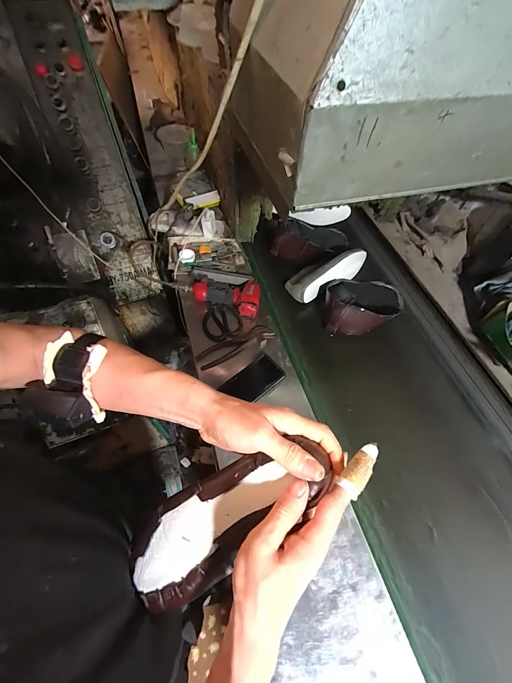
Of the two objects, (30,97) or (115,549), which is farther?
(30,97)

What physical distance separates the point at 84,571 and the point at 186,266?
0.852 m

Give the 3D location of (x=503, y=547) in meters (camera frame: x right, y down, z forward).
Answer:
(0.502, 0.418, 0.614)

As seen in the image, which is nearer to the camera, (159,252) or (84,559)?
(84,559)

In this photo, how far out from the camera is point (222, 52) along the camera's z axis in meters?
1.560

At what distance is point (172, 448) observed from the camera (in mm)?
1469

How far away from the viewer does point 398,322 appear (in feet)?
3.040

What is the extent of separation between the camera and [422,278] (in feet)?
3.244

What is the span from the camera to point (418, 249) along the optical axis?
3.532 ft

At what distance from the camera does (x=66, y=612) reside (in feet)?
0.781

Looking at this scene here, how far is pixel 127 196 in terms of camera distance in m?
1.269

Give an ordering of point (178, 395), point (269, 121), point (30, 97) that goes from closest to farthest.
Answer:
point (178, 395)
point (269, 121)
point (30, 97)

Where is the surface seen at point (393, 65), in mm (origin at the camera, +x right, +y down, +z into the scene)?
(150, -302, 332)

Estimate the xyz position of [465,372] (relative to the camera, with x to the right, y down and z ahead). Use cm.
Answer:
(59.1, 8.7, 85.7)

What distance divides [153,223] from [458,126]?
1014mm

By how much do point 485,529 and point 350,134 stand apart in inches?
30.50

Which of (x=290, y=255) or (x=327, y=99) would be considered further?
(x=290, y=255)

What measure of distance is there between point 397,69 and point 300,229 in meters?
0.944

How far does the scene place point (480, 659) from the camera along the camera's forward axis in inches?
20.50

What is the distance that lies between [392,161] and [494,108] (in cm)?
14.0

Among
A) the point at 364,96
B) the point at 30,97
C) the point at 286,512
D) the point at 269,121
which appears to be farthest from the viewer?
the point at 30,97

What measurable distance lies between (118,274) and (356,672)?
48.43 inches

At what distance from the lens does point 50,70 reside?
107.3 cm
